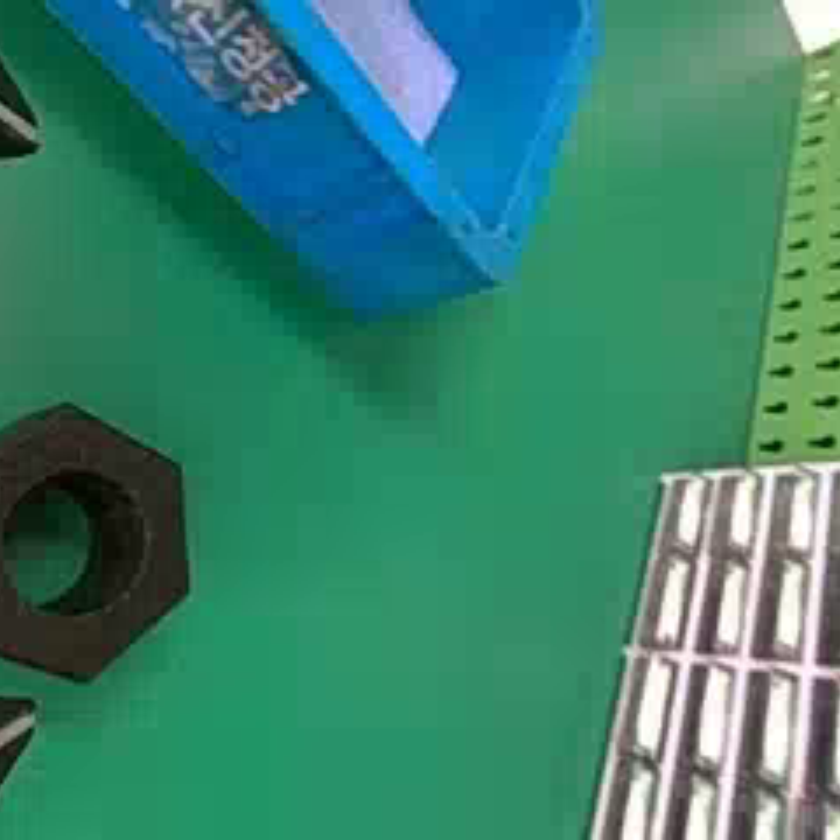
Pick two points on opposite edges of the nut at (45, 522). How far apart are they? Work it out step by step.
Physical size: about 8.7 cm
Edges: (45, 411), (45, 670)
Size in pixels = 670 - 411 = 259 px
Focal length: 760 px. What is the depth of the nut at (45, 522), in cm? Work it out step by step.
Depth = focal length * physical size / size in pixels = 760 * 8.7 / 259 = 25.5 cm
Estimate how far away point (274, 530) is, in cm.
37.8
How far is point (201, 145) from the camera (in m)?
0.36
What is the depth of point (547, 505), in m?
0.55
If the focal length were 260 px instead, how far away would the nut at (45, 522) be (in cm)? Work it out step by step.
Depth = focal length * physical size / size in pixels = 260 * 8.7 / 259 = 8.7 cm
